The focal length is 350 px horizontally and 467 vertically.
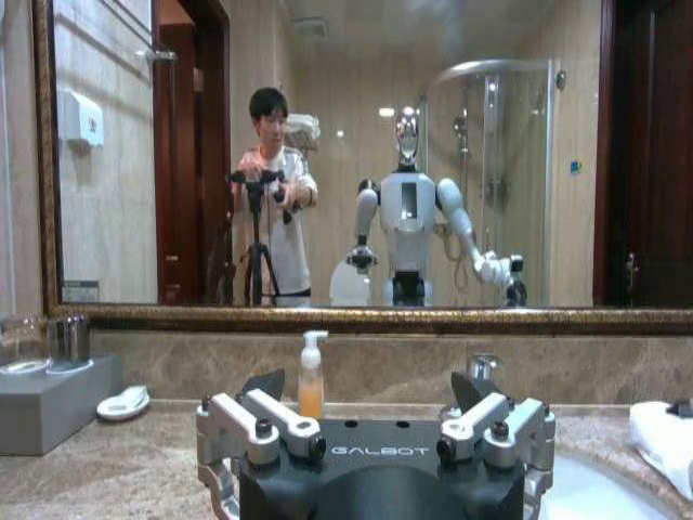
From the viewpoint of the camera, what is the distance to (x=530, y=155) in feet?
8.55

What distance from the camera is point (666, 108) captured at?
5.244ft

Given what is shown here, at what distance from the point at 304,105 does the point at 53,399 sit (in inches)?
100.86

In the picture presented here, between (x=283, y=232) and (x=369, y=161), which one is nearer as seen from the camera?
(x=283, y=232)

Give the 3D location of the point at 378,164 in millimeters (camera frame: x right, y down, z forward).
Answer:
(217, -582, 2707)

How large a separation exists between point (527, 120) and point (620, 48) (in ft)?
2.56

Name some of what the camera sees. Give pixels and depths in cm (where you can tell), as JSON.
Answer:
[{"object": "towel", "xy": [663, 434], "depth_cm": 58.1}, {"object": "mirror", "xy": [326, 163]}]

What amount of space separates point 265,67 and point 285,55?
13.45 inches

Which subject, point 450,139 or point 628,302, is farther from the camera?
point 450,139

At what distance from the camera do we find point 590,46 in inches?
79.88

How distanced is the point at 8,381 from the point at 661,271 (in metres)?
2.32

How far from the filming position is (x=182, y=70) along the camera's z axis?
2.02 m

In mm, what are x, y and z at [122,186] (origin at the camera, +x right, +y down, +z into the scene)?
(-797, -204, 1218)

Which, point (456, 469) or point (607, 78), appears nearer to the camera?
point (456, 469)

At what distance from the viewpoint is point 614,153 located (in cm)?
181.4

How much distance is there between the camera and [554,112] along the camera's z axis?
7.683 feet

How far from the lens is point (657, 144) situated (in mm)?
1640

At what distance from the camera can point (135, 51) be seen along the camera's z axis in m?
1.30
